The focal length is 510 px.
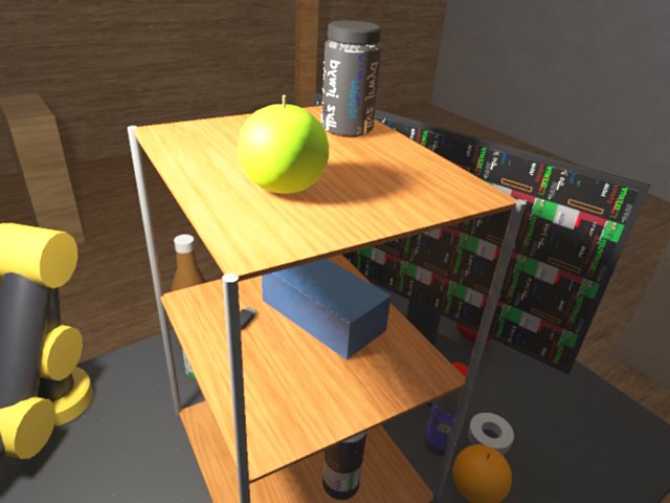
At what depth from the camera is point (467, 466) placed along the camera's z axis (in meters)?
0.705

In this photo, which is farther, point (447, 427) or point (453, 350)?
point (453, 350)

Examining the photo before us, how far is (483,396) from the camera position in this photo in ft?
2.941

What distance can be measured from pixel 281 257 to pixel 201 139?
0.244 metres

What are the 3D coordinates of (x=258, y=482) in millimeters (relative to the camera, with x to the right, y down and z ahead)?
(-110, 329, 731)

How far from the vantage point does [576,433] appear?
2.762ft

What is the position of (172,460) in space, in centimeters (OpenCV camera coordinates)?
(-24.1, 30.9, 75.9)

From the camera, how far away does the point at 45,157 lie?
8.296 ft

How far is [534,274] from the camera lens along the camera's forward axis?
29.16 inches

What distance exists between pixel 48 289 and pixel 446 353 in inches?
26.53

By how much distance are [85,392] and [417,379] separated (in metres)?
0.543

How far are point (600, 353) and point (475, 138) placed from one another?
2014mm

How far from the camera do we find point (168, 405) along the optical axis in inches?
33.18

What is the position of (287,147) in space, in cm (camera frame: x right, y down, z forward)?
(-3.8, -8.3, 41.0)

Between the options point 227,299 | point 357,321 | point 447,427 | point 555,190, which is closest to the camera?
point 227,299

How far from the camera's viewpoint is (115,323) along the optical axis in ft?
7.622

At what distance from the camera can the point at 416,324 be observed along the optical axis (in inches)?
36.80

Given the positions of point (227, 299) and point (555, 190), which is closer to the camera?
point (227, 299)

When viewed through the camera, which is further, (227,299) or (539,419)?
(539,419)

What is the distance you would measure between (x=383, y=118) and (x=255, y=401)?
0.460 meters

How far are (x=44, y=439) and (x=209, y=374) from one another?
32.8cm

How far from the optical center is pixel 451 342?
99.5 cm

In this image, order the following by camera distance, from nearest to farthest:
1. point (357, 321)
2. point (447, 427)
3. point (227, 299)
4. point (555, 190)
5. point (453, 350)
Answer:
point (227, 299)
point (357, 321)
point (555, 190)
point (447, 427)
point (453, 350)
